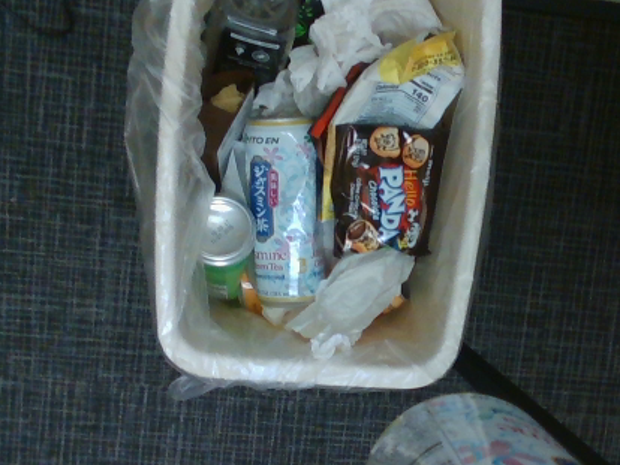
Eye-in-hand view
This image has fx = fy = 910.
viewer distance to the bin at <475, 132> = 63.6 cm
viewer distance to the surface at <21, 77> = 97.8 cm
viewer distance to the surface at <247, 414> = 104.1 cm
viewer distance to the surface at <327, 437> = 105.4 cm
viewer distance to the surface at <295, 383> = 64.3 cm
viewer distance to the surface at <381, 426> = 106.0 cm
